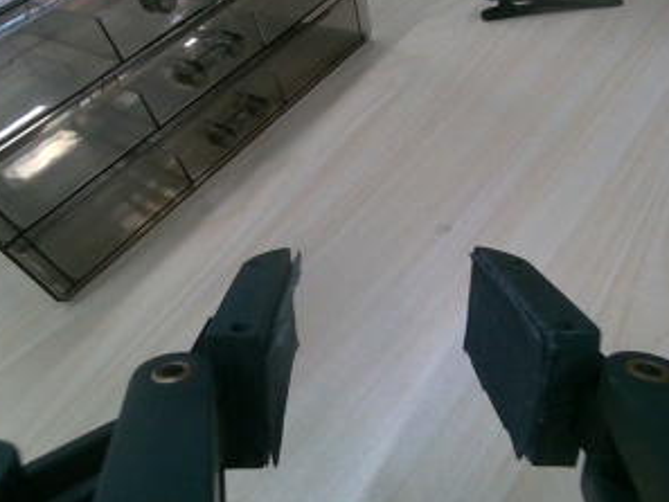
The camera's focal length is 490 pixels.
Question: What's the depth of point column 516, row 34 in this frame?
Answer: About 28.2 cm.

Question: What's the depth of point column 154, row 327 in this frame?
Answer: About 20.0 cm.

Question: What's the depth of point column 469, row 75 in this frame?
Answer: About 26.6 cm.

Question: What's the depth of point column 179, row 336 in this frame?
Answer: About 19.5 cm.

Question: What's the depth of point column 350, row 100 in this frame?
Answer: About 27.2 cm.

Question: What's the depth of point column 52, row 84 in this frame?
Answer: About 17.9 cm.

